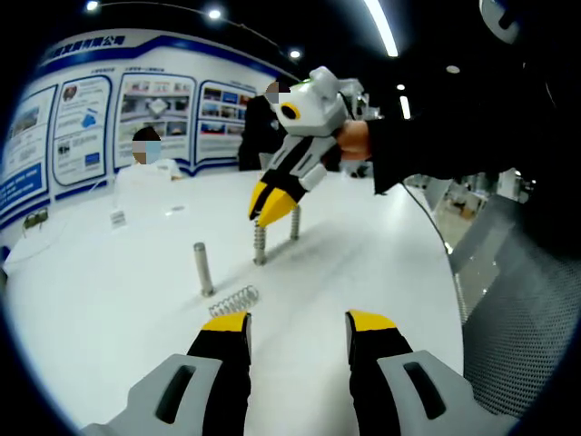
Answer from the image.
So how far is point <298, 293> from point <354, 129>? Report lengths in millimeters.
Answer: 208 millimeters
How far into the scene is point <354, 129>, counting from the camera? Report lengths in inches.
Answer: 8.5 inches
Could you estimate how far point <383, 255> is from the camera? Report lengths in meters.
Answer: 0.286 meters
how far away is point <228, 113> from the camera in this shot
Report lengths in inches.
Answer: 83.5 inches
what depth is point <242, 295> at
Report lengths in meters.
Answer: 0.185 meters
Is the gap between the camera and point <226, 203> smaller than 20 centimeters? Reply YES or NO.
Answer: NO
